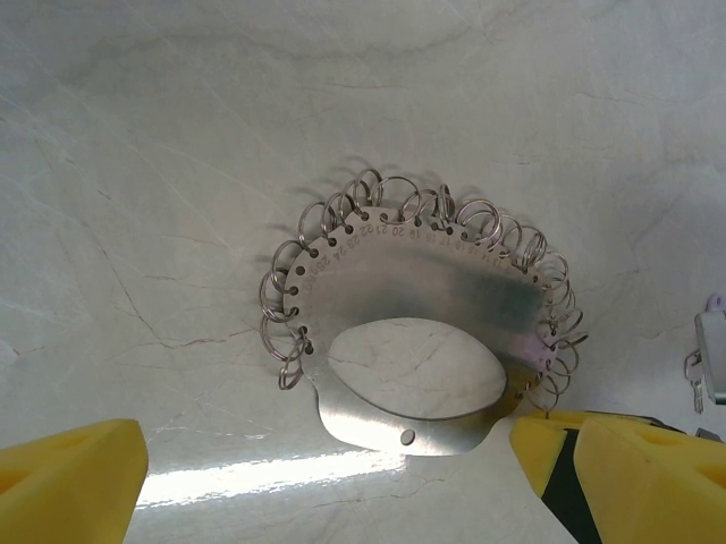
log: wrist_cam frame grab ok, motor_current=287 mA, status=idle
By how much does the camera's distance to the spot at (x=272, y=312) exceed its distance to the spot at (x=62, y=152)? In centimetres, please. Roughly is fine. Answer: 4 cm
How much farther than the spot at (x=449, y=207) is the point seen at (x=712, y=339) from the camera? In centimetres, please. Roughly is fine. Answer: 12 cm
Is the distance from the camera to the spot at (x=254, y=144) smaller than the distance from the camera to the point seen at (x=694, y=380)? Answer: yes
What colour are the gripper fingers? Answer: Yellow
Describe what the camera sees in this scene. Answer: A flat metal plate with a large oval cutout and many metal rings along its curved edge lies on a pale, marble-patterned surface. Gripper fingers show at the bottom corners, and part of a small grey object with metal hanging from it is visible at the right edge.
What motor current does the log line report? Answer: The log line reports a motor current of 287 mA.
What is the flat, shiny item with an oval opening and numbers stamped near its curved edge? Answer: It is a metal key-ring holder plate, with numbered holes for the rings.
